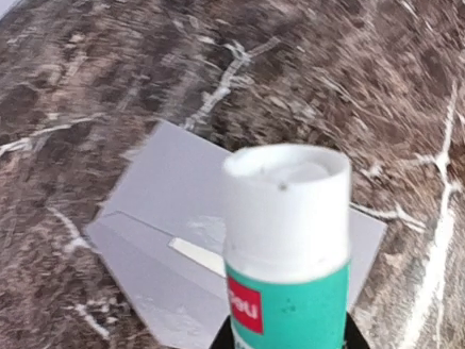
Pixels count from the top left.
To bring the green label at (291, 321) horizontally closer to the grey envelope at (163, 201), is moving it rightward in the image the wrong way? yes
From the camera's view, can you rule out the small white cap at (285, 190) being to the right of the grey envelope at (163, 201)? no
